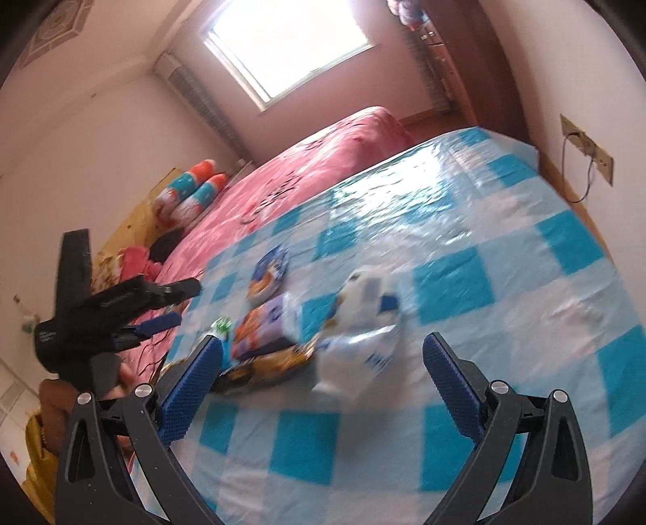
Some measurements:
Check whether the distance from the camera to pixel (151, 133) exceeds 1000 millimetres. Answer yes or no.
yes

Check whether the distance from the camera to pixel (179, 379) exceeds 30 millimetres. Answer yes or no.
yes

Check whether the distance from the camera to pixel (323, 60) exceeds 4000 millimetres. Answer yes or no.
no

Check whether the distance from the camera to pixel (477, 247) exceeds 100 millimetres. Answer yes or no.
yes

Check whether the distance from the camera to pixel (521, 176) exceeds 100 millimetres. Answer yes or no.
yes

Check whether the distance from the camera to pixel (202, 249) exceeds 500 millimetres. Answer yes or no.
yes

